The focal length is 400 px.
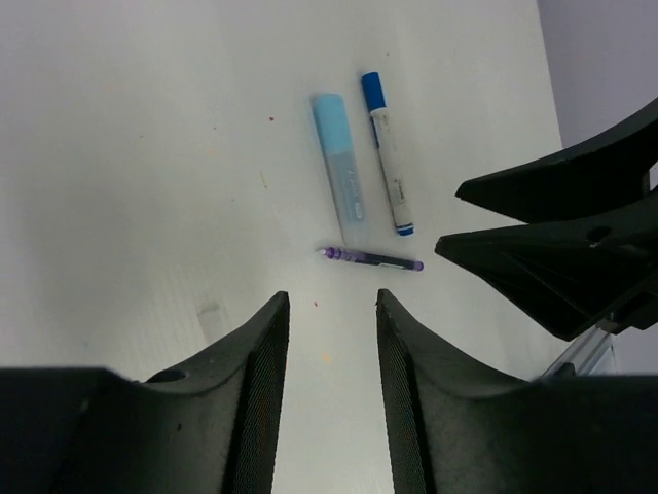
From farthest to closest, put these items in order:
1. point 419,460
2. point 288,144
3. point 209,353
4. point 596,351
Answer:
point 596,351 > point 288,144 > point 209,353 > point 419,460

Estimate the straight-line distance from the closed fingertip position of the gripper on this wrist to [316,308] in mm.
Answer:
152

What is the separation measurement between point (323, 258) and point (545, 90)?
0.533m

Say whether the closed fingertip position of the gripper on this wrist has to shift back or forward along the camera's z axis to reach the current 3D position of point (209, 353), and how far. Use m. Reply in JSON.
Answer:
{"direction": "back", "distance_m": 0.058}

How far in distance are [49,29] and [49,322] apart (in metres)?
0.147

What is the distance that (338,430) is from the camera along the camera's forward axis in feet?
0.995

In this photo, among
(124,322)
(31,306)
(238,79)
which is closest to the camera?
(31,306)

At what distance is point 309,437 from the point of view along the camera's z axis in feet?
0.937

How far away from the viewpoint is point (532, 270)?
7.53 inches

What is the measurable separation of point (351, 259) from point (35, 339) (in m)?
0.207

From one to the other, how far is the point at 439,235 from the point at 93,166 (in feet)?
1.007

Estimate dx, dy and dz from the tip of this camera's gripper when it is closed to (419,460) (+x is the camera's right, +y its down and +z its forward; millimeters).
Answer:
(16, 18, -80)

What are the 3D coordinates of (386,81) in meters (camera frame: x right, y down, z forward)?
(0.047, -0.155, 0.372)

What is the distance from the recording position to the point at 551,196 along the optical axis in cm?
22.6

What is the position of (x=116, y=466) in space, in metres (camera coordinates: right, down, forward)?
(-0.022, 0.022, 0.040)

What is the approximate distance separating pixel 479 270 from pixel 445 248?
21mm

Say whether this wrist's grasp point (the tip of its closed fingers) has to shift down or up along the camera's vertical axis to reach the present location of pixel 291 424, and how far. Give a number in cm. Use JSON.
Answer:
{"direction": "down", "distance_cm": 10.2}

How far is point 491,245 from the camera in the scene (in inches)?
7.73

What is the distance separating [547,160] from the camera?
0.219 meters

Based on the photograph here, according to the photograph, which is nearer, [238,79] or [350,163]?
[238,79]

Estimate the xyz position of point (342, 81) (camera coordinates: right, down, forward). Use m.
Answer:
(0.007, -0.139, 0.335)

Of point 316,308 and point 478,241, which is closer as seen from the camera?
point 478,241

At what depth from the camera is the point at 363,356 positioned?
1.068 feet

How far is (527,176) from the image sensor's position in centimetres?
22.3

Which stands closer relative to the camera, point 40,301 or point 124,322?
point 40,301

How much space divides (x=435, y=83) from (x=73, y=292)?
38.2cm

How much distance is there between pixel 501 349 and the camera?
47.1cm
